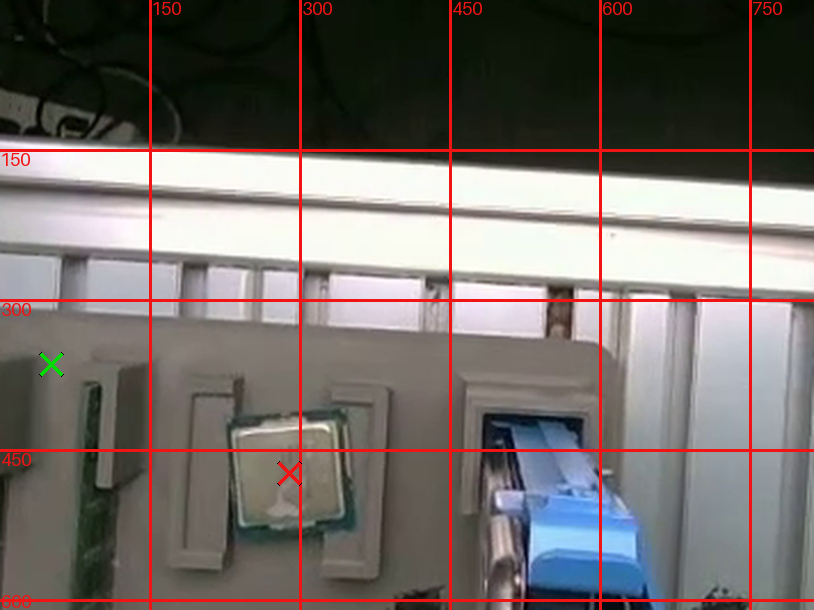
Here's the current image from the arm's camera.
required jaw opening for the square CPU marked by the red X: 1.4 in
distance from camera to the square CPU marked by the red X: 10.7 in
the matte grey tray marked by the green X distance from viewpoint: 11.1 in
